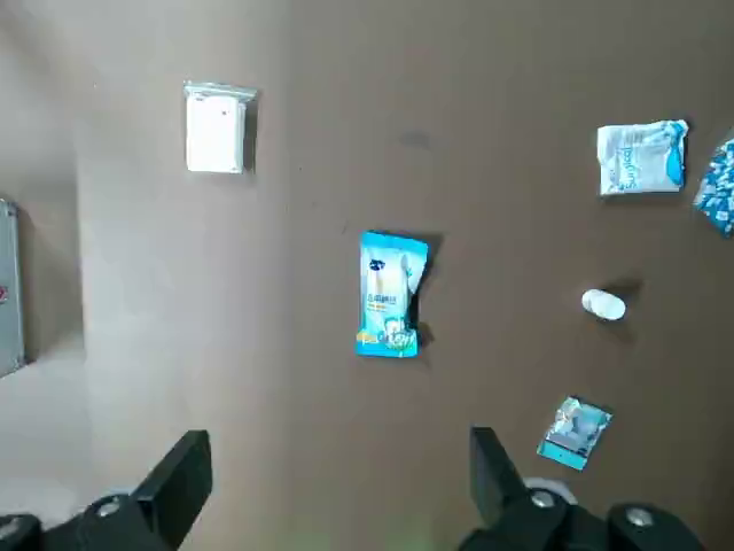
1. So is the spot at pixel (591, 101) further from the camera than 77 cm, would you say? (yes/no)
No
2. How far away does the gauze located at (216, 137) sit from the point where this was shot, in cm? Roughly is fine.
58
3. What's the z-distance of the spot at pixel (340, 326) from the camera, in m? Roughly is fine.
0.64
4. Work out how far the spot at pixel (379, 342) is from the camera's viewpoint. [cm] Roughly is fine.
63
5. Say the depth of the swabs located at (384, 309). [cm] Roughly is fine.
62
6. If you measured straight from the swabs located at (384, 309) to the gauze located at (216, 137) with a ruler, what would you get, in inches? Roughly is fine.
13
